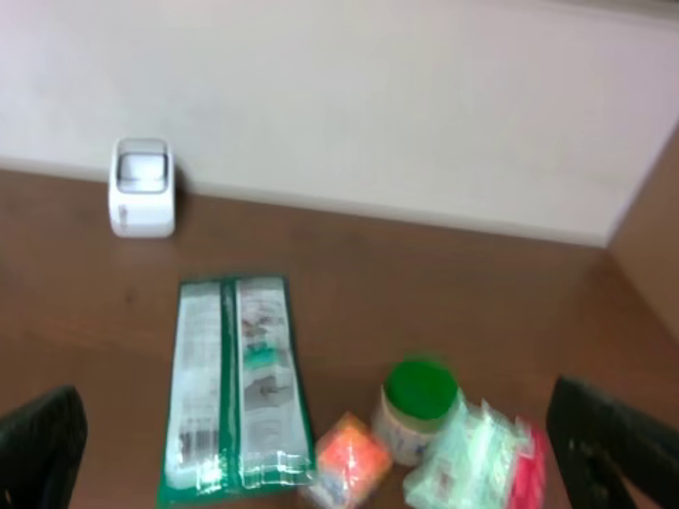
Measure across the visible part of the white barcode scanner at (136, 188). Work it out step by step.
Actual span: about 8.9 cm
Edges: (109, 188), (174, 188)
Span in the image = 174 - 109 = 65 px
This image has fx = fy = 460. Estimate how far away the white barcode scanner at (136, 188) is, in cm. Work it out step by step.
Distance = focal length * actual span / span in the image = 460 * 8.9 / 65 = 63.0 cm
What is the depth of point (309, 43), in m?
0.644
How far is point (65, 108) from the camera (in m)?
0.716
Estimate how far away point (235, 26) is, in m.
0.635
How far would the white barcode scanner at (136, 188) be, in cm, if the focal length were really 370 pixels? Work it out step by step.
Distance = focal length * actual span / span in the image = 370 * 8.9 / 65 = 50.7 cm
